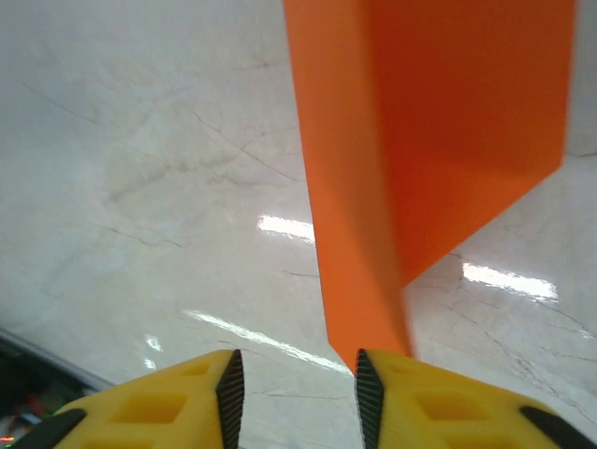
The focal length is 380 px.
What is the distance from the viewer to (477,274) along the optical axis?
15.5cm

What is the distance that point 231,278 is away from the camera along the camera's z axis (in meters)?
0.21

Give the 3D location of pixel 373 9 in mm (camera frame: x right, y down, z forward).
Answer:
(26, -76, 133)

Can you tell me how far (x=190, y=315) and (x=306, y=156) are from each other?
0.444 feet

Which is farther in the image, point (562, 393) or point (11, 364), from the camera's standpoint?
point (11, 364)

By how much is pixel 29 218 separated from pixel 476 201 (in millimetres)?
299

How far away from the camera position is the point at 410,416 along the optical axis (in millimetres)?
60

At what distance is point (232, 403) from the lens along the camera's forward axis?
0.291ft

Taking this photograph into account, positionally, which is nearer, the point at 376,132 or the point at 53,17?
the point at 376,132

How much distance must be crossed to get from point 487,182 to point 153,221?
6.92 inches

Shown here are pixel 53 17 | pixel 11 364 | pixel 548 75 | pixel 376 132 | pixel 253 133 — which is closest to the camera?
pixel 548 75

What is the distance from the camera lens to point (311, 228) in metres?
0.18

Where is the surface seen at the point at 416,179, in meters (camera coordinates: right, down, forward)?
(0.046, -0.017, 0.148)

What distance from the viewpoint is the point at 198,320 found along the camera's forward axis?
238mm

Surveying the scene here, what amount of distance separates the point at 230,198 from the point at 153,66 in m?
0.07

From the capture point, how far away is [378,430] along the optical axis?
0.08 meters

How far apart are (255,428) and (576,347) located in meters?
0.20

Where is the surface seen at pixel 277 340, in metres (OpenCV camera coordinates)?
(-0.012, 0.066, 0.216)

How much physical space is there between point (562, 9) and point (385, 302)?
0.12 meters

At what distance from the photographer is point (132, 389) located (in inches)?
2.74

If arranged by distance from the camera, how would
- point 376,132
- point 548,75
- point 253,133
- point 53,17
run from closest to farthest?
1. point 548,75
2. point 376,132
3. point 253,133
4. point 53,17

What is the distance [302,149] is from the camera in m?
0.17

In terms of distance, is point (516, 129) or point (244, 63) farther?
point (244, 63)
